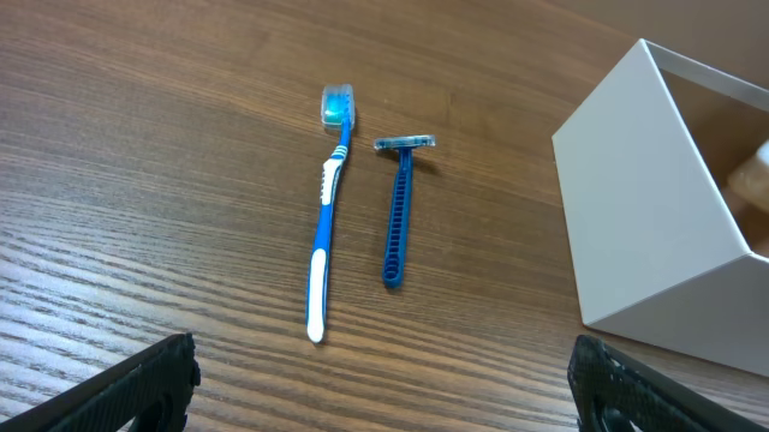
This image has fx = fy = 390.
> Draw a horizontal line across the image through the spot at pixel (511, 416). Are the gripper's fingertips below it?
No.
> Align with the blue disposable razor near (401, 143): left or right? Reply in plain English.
Horizontally, the blue disposable razor near (401, 143) is offset from the gripper to the right.
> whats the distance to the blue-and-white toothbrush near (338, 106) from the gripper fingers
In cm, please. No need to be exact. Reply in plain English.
The blue-and-white toothbrush near (338, 106) lies roughly 22cm from the fingertips.
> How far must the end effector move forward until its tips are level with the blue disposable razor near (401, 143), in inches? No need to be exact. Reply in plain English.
The blue disposable razor near (401, 143) lies ahead of the gripper tips, along the gripper axis, by 8in.
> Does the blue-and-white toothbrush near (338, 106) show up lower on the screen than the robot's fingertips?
No.
